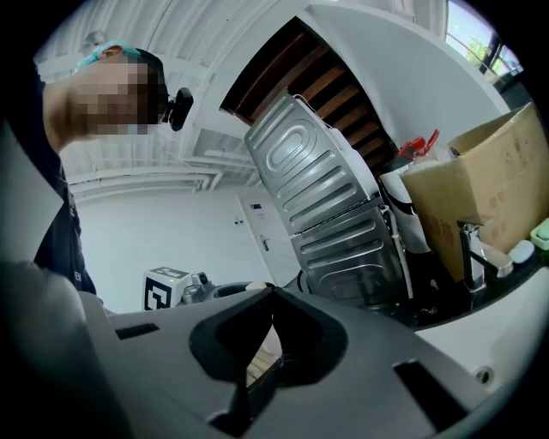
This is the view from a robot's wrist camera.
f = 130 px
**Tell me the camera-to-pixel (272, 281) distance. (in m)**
That's 2.20 meters.

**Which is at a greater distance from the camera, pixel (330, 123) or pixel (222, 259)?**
That would be pixel (222, 259).

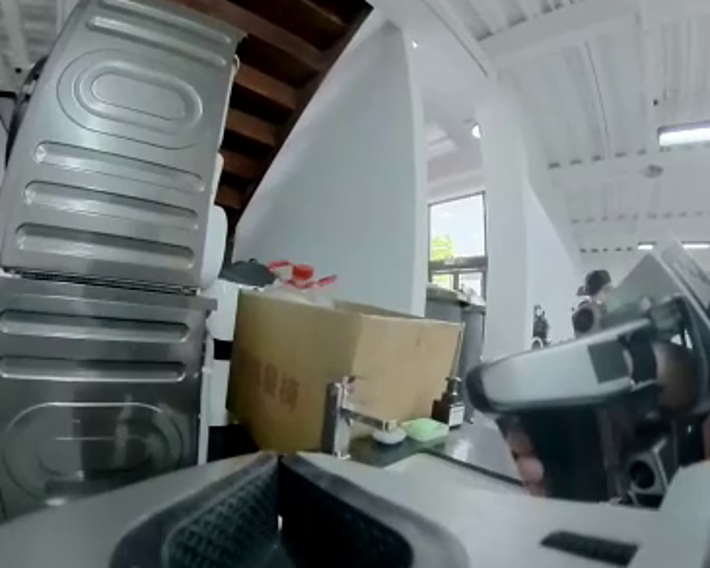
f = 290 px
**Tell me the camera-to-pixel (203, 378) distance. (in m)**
That's 0.62 meters.

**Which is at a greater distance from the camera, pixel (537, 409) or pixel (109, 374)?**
That would be pixel (109, 374).

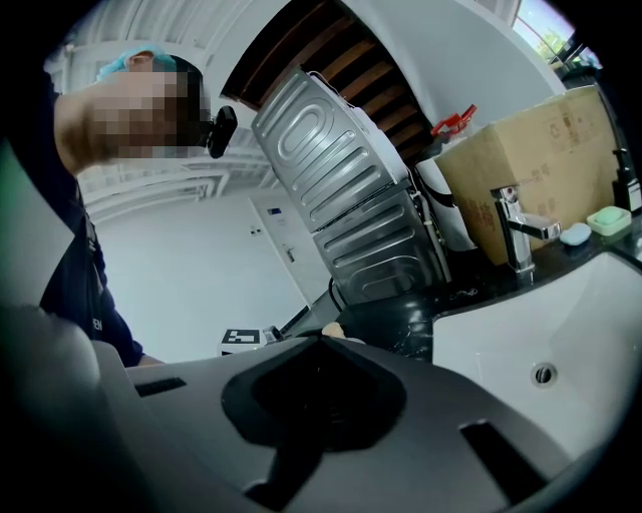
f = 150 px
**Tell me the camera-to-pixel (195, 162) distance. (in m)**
That's 1.16 meters.

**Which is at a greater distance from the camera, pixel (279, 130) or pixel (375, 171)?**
That would be pixel (279, 130).

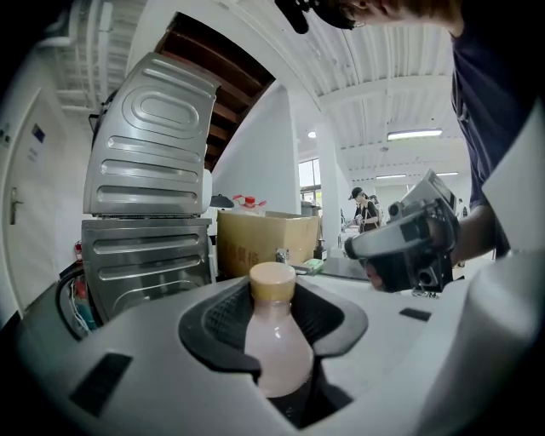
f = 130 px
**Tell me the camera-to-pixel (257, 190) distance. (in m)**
That's 1.42 meters.

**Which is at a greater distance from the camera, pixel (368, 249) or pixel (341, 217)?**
That would be pixel (341, 217).

